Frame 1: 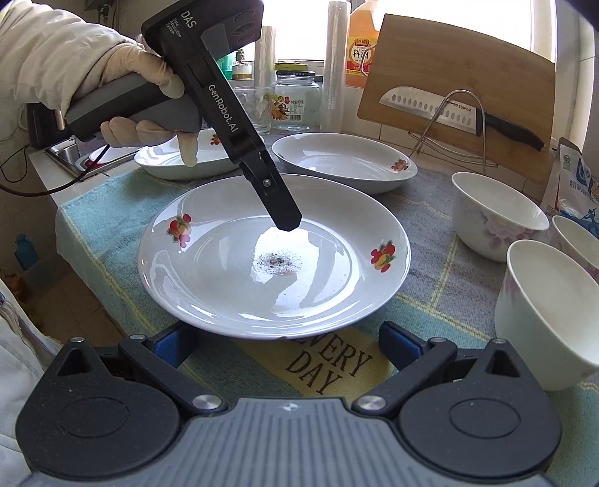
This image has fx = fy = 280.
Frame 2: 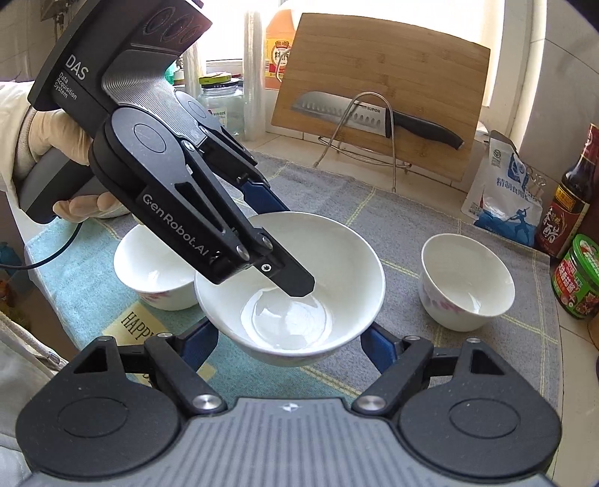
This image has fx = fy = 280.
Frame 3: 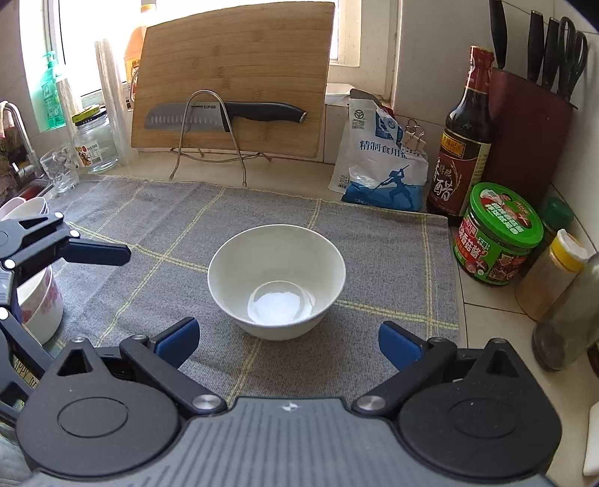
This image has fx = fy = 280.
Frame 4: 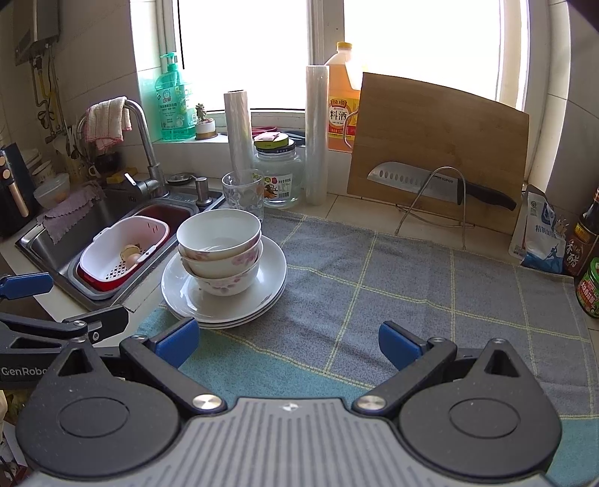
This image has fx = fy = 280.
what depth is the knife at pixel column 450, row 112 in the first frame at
36.1 cm.
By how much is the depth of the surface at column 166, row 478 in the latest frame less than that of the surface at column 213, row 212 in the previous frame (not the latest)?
33.5 cm.
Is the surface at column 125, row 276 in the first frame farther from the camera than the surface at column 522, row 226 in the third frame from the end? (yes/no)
No.
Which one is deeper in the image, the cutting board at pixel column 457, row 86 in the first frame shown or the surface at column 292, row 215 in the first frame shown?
The cutting board at pixel column 457, row 86 in the first frame shown.
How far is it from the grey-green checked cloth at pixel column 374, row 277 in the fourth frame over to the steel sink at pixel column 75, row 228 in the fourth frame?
96.9 cm.
